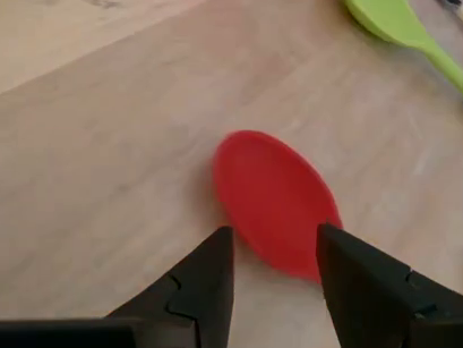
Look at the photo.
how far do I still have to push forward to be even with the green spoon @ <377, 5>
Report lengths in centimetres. 12.5 cm.
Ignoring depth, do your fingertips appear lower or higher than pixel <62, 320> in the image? Higher.
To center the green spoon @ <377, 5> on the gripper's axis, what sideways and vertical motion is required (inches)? Right by 2.6 in, up by 2.9 in.
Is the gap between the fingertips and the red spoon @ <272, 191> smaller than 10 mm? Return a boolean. False
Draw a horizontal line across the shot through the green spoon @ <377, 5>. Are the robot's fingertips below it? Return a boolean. True.
